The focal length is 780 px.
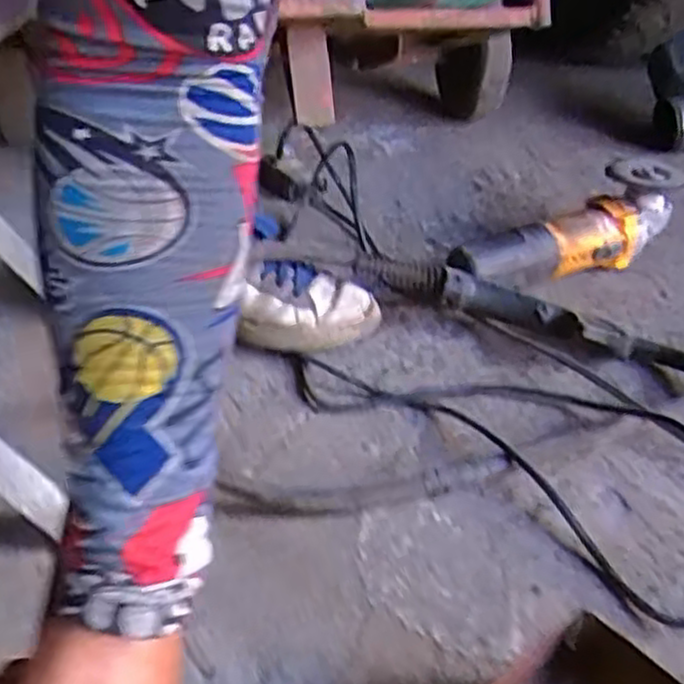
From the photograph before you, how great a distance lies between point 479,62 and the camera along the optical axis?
1.15 meters

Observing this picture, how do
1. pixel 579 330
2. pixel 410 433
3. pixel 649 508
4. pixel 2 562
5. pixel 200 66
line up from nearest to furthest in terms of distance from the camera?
1. pixel 200 66
2. pixel 2 562
3. pixel 649 508
4. pixel 410 433
5. pixel 579 330

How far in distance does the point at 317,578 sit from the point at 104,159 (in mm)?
309

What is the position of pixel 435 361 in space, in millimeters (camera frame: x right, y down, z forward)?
(84, 18, 695)

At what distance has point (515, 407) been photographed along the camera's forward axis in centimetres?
64.7

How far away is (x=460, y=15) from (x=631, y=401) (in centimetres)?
55.9

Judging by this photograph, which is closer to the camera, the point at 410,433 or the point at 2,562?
the point at 2,562

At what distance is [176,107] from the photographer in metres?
0.29

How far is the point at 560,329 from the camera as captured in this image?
698 mm

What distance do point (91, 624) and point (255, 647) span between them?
0.17 meters

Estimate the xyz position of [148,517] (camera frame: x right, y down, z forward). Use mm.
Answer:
(-76, 69, 311)

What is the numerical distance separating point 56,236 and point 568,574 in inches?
15.13

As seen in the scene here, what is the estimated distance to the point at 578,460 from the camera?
59.9cm

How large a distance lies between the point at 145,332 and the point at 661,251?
2.555ft

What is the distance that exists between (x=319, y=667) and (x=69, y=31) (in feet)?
1.16

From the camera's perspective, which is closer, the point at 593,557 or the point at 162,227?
the point at 162,227

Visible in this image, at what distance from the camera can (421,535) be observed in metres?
0.53

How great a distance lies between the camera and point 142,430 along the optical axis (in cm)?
30.9

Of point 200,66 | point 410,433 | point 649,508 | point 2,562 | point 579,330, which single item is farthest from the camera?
point 579,330

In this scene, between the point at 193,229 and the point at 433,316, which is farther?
the point at 433,316

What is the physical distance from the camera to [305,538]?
52.1cm

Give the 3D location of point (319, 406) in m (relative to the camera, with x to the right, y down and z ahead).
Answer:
(-0.018, 0.053, 0.644)

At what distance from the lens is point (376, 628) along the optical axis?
47.4 cm
